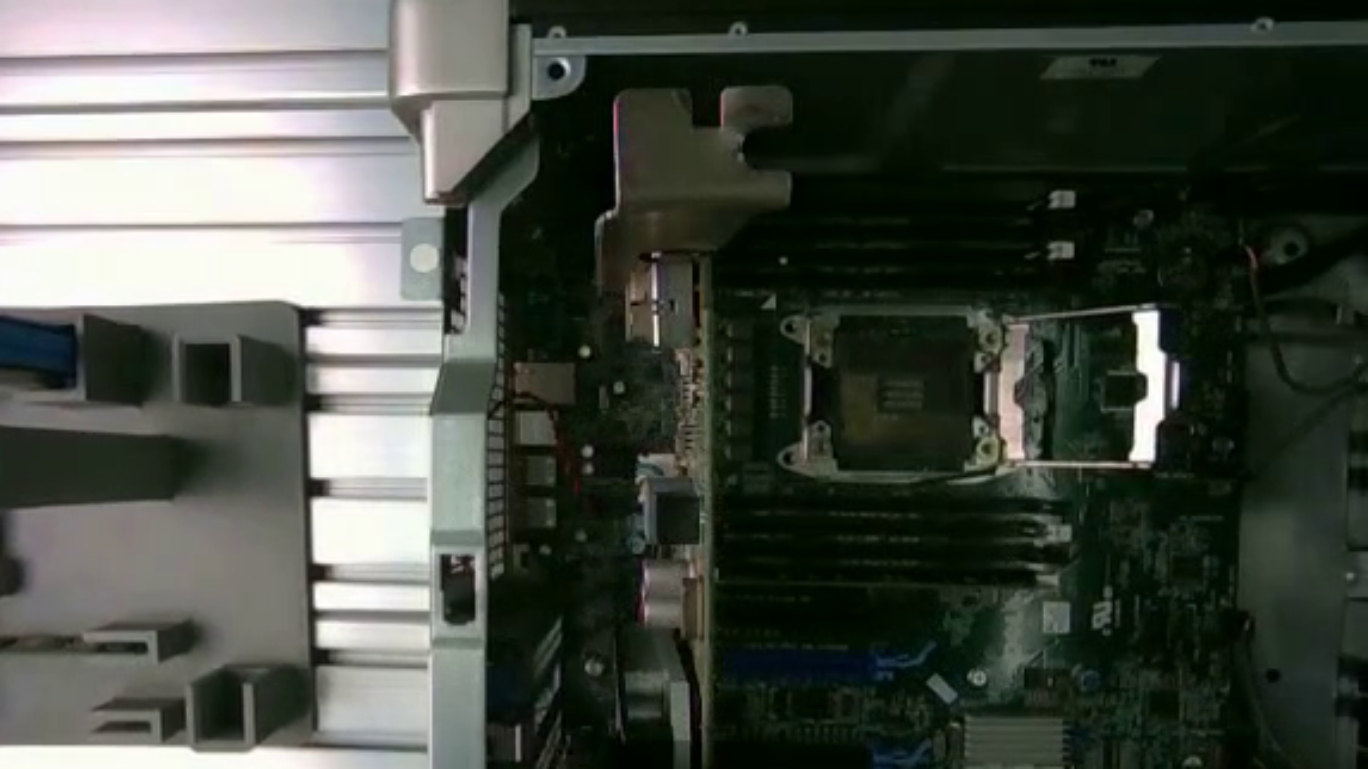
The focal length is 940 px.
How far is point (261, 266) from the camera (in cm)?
43.9
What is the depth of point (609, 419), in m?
0.41
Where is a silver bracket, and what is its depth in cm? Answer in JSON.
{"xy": [457, 53], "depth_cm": 26.1}
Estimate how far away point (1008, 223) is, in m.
0.39
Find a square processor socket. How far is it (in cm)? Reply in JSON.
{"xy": [896, 380], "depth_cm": 40.1}
